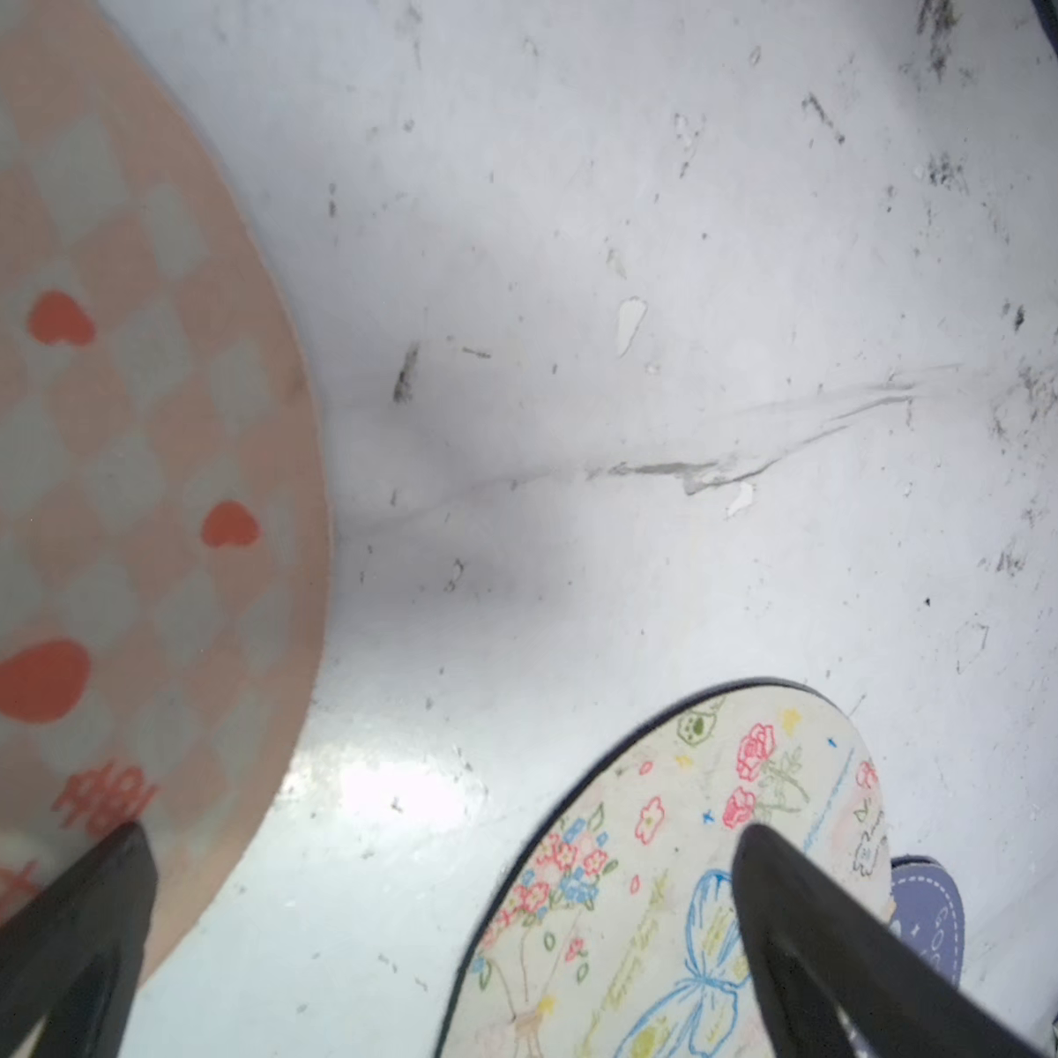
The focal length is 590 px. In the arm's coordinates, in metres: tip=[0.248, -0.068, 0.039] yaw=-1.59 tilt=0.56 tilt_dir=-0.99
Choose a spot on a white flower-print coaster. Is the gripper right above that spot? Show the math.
White flower-print coaster: at (602, 967)
Going straight down, the gripper lands at: (400, 780)
Error right in the image ~ 0.055 m
Error up in the image ~ -0.066 m
Image right, in the arm's axes = (cos(yaw), sin(yaw)) = (cos(-1.59), sin(-1.59)) = (-0.019, -1.000)
Image up, in the arm's axes = (-sin(yaw), cos(yaw)) = (1.000, -0.019)
Move = error right * image right + error up * image up = 0.055 * (-0.019, -1.000) + (-0.066) * (1.000, -0.019) = (-0.067, -0.054) m
Target = tip + move = (0.248, -0.068) + (-0.067, -0.054) = (0.181, -0.122) m
Length of the move = sqrt((-0.067)**2 + (-0.054)**2) = 0.086 m
Lined up (within 0.02 m)? 0.086 >= 0.02, so no
